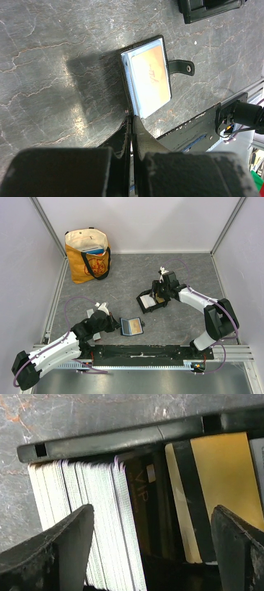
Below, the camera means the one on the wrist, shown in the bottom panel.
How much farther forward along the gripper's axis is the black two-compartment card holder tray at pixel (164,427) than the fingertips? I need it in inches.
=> 0.5 in ahead.
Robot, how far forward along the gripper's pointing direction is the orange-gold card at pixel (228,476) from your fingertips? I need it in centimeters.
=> Still 3.0 cm.
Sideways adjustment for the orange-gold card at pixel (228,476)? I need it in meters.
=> 0.048 m right or so.
